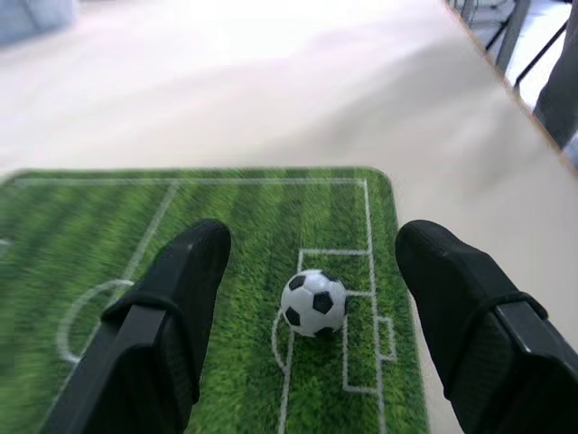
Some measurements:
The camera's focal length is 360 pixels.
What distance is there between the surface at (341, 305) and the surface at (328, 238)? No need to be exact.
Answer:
5cm
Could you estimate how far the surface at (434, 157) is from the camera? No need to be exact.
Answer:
20cm
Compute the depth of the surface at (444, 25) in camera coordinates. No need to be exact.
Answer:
37cm
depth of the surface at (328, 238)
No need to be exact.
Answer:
17cm
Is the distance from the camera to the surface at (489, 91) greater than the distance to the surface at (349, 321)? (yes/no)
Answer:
yes
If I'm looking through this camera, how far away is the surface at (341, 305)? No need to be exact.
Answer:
12cm
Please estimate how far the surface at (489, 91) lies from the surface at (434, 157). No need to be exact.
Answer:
10cm
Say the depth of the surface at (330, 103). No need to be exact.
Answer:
27cm
